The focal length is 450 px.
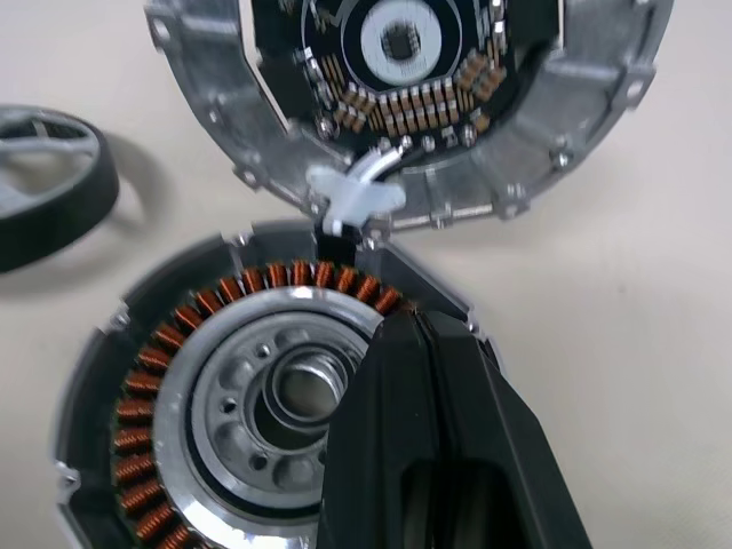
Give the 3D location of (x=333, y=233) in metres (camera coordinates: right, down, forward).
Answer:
(-0.006, -0.010, 0.117)

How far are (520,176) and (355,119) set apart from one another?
1.56 inches

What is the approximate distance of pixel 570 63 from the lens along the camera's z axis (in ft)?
0.28

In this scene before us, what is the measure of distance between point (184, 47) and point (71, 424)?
3.07 inches

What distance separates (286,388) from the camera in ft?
0.34

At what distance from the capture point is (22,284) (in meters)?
0.14

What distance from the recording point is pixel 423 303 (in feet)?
0.37

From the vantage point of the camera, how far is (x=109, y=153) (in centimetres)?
14.1

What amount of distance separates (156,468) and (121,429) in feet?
0.04

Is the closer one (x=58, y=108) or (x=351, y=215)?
(x=351, y=215)

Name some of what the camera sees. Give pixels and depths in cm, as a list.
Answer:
- white clip [349, 197]: 10.9 cm

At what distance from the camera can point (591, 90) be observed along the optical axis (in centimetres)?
8.8

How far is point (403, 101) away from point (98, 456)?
0.10 m

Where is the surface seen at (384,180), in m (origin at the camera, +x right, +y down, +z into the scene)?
(0.006, -0.022, 0.107)

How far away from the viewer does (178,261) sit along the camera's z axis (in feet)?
0.36

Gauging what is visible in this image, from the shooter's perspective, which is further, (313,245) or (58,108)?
(58,108)

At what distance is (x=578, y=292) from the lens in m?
0.13
